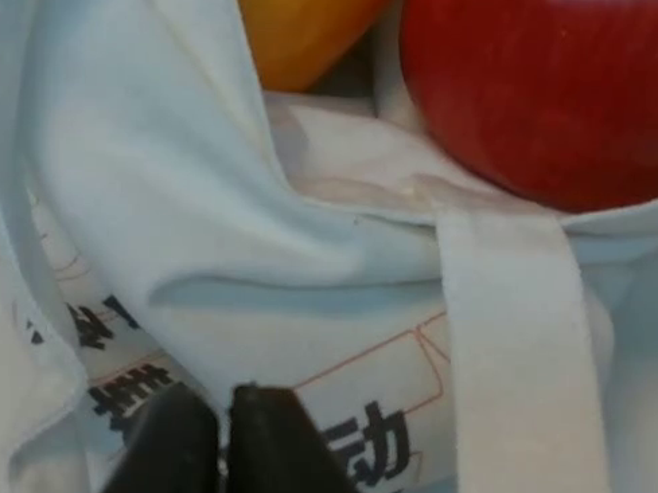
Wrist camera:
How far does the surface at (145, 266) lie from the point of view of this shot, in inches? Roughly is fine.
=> about 9 in
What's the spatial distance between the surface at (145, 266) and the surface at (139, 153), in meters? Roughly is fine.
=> about 0.02 m
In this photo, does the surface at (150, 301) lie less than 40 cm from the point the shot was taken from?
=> yes
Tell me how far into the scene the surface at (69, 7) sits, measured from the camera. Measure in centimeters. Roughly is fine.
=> about 22 cm
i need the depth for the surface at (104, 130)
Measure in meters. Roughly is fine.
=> about 0.22 m
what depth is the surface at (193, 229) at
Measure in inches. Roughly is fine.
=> about 9 in
